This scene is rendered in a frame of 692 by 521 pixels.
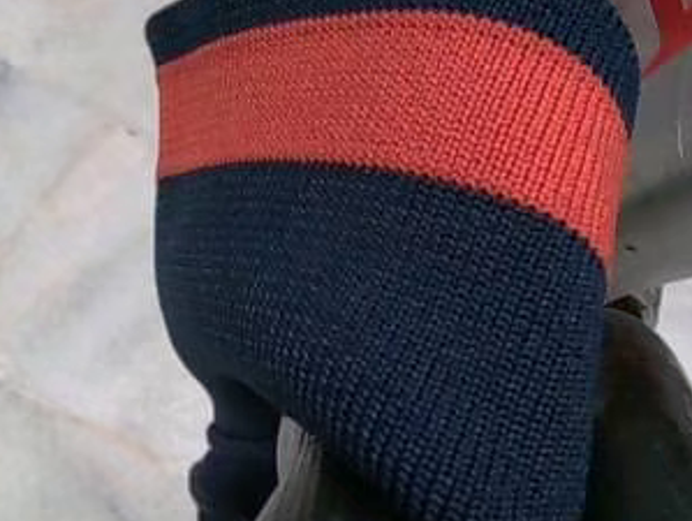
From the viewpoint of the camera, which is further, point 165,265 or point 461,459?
point 165,265

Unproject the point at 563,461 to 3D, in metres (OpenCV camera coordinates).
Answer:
(0.015, 0.013, 0.061)

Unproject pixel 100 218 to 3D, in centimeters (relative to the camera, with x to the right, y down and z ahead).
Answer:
(-22.2, -3.7, 87.1)

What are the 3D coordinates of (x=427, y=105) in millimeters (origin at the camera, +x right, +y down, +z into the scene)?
(6, -12, 72)

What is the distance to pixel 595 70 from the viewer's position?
7.5 cm

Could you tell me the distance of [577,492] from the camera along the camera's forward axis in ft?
0.201

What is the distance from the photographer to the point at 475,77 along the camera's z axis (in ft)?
0.237

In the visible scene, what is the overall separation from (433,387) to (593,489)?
0.56 inches

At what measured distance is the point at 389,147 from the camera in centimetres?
7.2

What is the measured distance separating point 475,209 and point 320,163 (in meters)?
0.014

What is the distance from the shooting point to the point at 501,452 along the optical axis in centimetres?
5.9

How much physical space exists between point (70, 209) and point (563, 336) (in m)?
0.850

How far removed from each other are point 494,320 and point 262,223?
0.87 inches

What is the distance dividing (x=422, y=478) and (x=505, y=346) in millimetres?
11

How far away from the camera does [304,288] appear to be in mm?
70

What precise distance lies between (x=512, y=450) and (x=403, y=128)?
0.087 ft

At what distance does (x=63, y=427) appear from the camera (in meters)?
0.797

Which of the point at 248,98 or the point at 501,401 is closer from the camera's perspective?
the point at 501,401

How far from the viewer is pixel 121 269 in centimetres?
85.4

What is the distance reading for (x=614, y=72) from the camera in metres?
0.077

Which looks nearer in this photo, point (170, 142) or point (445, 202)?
point (445, 202)
